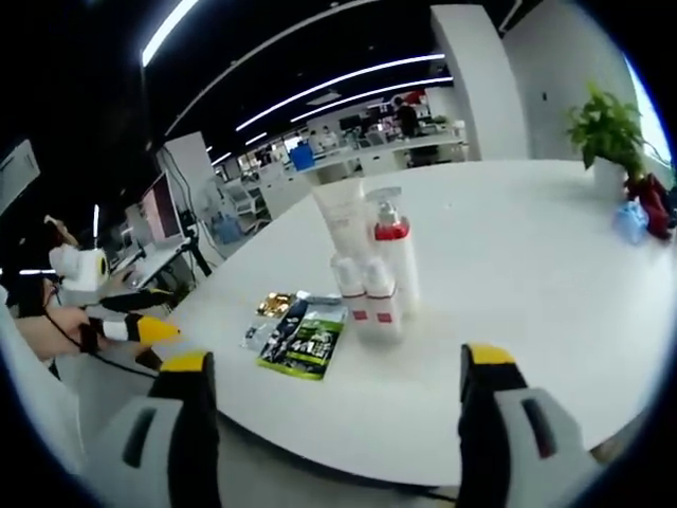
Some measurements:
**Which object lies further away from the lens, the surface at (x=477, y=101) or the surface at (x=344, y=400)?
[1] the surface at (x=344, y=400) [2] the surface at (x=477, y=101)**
2

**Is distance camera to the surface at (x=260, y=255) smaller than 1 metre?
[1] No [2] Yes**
2

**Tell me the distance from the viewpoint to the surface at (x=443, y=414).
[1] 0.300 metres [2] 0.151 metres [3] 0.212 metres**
2

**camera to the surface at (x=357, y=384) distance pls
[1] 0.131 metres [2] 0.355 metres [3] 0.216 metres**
3

